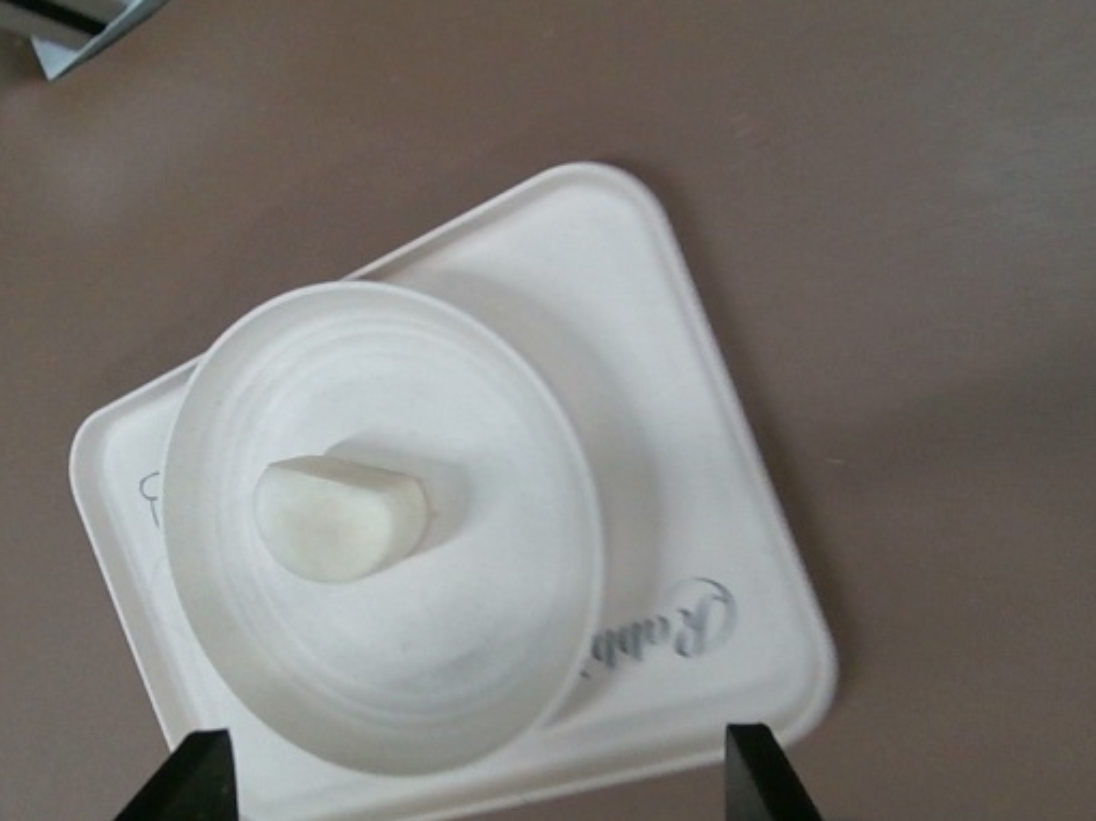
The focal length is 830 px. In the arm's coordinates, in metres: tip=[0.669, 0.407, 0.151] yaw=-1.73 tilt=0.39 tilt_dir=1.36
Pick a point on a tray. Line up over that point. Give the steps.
Tray: at (714, 637)
Where the gripper would land: (662, 562)
Offset right in the image ≈ 0.019 m
Offset up in the image ≈ -0.026 m
Image right, in the arm's axes = (cos(yaw), sin(yaw)) = (cos(-1.73), sin(-1.73)) = (-0.159, -0.987)
Image up, in the arm's axes = (-sin(yaw), cos(yaw)) = (0.987, -0.159)
Move = offset right × image right + offset up × image up = 0.019 × (-0.159, -0.987) + (-0.026) × (0.987, -0.159) = (-0.029, -0.015) m
Goal = tip + move = (0.669, 0.407) + (-0.029, -0.015) = (0.640, 0.392) m
Distance to move = √((-0.029)² + (-0.015)²) = 0.033 m
Lined up before moving (within 0.02 m)? 0.033 ≥ 0.02, so no
